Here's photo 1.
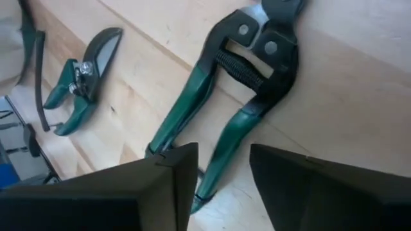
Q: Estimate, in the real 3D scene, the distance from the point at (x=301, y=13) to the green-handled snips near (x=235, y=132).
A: It's about 6.0 cm.
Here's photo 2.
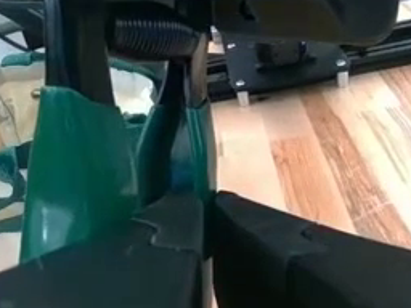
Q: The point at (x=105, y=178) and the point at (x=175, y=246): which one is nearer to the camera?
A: Going with the point at (x=175, y=246).
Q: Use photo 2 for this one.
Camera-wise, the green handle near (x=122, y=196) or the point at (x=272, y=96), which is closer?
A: The green handle near (x=122, y=196), I think.
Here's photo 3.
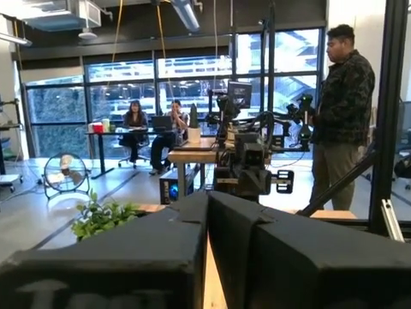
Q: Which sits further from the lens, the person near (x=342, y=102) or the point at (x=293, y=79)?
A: The point at (x=293, y=79) is farther.
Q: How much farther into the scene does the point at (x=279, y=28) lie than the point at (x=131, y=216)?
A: It's 359.6 cm deeper.
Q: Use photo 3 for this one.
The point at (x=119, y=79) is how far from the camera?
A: Depth: 466.6 cm.
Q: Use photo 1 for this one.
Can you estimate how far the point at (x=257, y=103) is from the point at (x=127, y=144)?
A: That's roughly 13.0 cm.
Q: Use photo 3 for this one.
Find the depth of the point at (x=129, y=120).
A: The point at (x=129, y=120) sits about 447.8 cm away.
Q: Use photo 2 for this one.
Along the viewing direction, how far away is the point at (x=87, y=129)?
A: It's roughly 8.8 cm from the lens.
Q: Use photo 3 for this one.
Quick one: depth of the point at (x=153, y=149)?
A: 429.7 cm or so.
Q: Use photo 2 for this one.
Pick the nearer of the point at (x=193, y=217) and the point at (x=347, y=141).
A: It's the point at (x=193, y=217).
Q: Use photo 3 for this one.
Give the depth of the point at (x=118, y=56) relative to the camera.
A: Close to 461.6 cm.
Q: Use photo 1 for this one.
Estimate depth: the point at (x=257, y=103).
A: Maybe 9.6 cm.
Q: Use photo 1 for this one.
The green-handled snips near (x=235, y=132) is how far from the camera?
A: Its depth is about 10.6 cm.
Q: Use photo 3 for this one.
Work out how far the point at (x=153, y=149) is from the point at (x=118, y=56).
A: They're about 174.0 cm apart.
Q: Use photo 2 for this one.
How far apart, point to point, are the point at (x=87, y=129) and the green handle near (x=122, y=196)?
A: The distance is about 1.4 cm.
